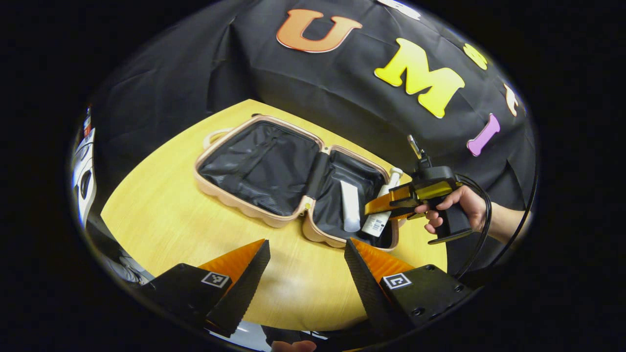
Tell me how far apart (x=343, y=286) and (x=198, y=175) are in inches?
13.56

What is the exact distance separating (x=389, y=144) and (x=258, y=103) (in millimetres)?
571

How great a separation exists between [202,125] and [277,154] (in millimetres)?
255

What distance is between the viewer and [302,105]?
540mm

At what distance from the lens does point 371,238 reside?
11.91 inches

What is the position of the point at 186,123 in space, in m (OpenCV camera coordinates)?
(-0.555, -0.273, 0.473)

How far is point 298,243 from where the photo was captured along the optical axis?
0.261 m

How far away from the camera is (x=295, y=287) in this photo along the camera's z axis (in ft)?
0.651

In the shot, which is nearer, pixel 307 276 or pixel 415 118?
pixel 307 276

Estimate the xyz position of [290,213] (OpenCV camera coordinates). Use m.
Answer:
(-0.036, 0.065, 0.241)

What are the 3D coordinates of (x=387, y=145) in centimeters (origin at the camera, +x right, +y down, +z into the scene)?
(31.5, -15.4, 58.3)

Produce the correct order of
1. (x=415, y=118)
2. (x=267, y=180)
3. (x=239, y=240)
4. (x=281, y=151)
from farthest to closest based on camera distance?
(x=415, y=118) > (x=281, y=151) > (x=267, y=180) > (x=239, y=240)

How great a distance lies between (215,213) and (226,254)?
0.161m

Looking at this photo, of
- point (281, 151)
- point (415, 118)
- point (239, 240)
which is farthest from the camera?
point (415, 118)

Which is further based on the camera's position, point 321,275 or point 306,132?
point 306,132

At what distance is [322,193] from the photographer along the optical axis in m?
0.346

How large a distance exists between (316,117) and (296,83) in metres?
0.176

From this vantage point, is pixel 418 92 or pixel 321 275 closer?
pixel 321 275

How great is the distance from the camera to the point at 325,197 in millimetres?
345

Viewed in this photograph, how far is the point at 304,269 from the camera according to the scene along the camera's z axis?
0.754ft

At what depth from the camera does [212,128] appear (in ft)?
1.125

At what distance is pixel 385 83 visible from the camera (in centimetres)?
40.3

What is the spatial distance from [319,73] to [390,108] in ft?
0.961
